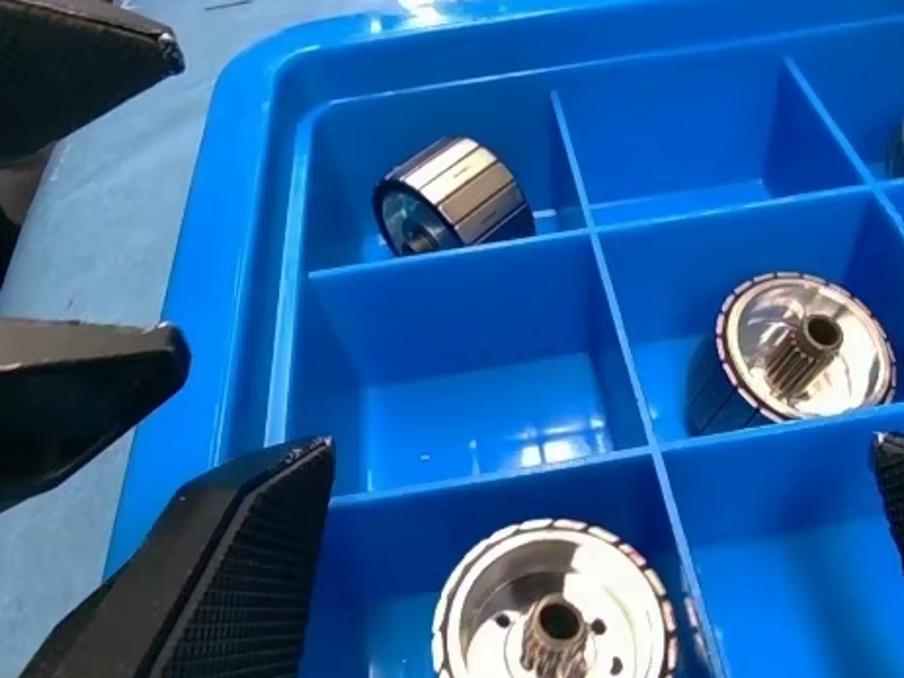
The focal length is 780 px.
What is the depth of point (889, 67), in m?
0.18
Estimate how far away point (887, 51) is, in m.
0.17
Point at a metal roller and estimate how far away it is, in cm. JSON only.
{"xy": [452, 198], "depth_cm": 16.1}
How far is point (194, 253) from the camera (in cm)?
13.0
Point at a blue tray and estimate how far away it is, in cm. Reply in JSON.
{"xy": [690, 120], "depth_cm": 18.1}
